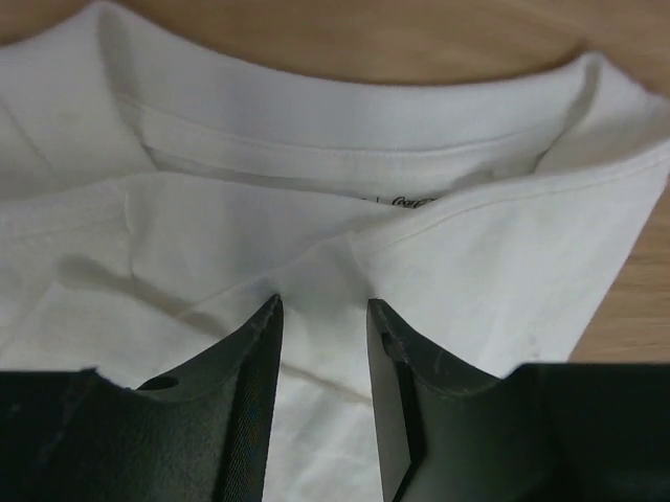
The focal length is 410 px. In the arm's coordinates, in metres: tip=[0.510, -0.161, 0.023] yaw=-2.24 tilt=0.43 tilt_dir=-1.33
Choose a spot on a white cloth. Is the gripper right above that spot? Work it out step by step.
White cloth: pixel (184, 182)
Going straight down, the gripper lands at: (314, 276)
Offset right in the image ~ -0.042 m
Offset up in the image ~ 0.043 m
Image right, in the arm's axes = (cos(yaw), sin(yaw)) = (cos(-2.24), sin(-2.24)) = (-0.620, -0.784)
Image up, in the arm's axes = (-sin(yaw), cos(yaw)) = (0.784, -0.620)
Move = offset right * image right + offset up * image up = -0.042 * (-0.620, -0.784) + 0.043 * (0.784, -0.620) = (0.060, 0.006) m
New position = tip + move = (0.510, -0.161) + (0.060, 0.006) = (0.570, -0.155) m
Distance to move = sqrt(0.060**2 + 0.006**2) = 0.060 m
Lined up (within 0.02 m)? 0.060 >= 0.02, so no
